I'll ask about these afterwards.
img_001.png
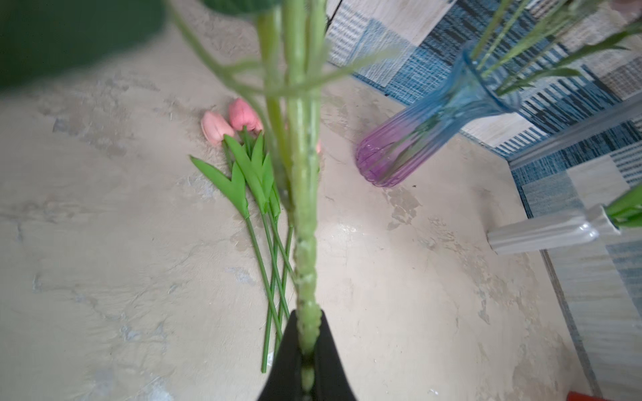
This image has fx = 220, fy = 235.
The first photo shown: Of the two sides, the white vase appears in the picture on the right.
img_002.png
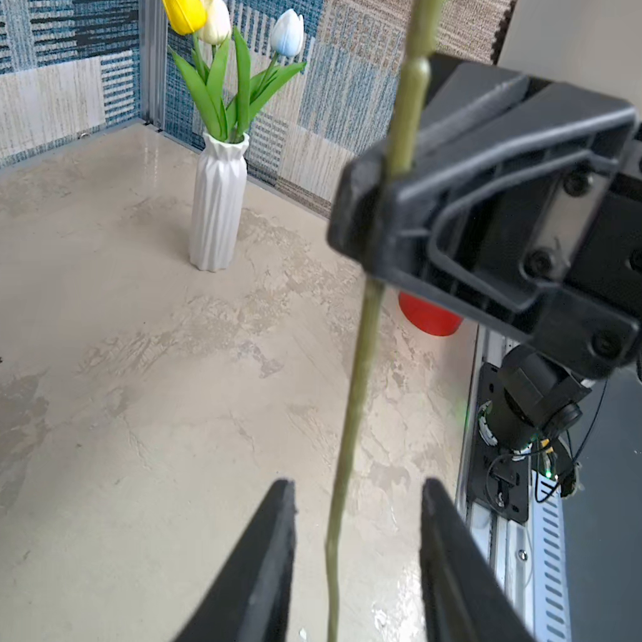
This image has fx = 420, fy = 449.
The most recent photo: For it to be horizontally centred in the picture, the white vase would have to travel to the right.
